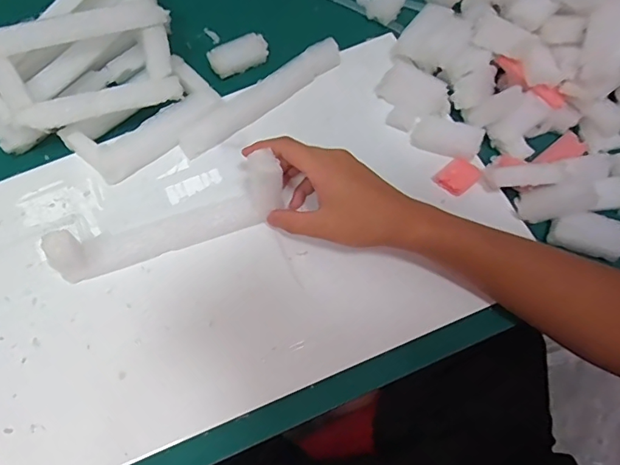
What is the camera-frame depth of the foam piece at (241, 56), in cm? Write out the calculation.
Opposite edges: (210, 67), (268, 45)
True size parallel to the image plane ≈ 6.6 cm
Apparent size = √((268 - 210)² + (67 - 45)²) = 62 px
Focal length ≈ 480 px
Depth = focal length × true size / apparent size = 480 × 6.6 / 62 = 51.1 cm
